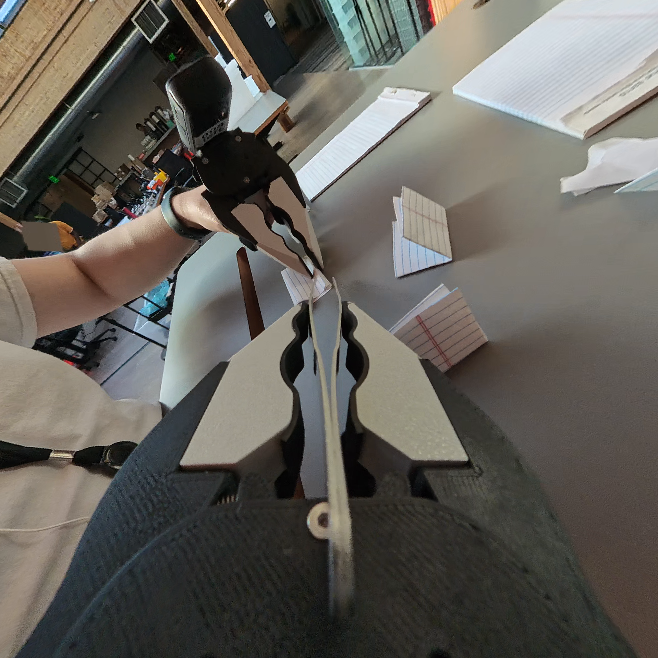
Quick one: depth of the crumpled white sheet at pixel (612, 163)? No need to be exact. Write numbers in words. seventeen centimetres
distance from camera to the dark wristband at pixel (180, 217)? No need to be exact. Write numbers in words. thirty-four centimetres
What's the length of the vector from point (321, 318) to the dark wristband at pixel (180, 217)? No need to be exact. Write numbers in words. twenty-three centimetres
how far is it the crumpled white sheet at pixel (612, 163) to point (247, 174)
No need to be exact. Write numbers in words. twenty-eight centimetres
Is the camera closer to point (346, 80) than to point (577, 279)? Yes or no? no
ok so point (538, 514) and point (565, 318), which one is further away from the camera in this shot point (565, 318)
the camera and point (321, 318) more than 40 centimetres apart? Yes or no? no
Camera-to-point (339, 139) range? No need to be exact. Write numbers in words. forty-five centimetres
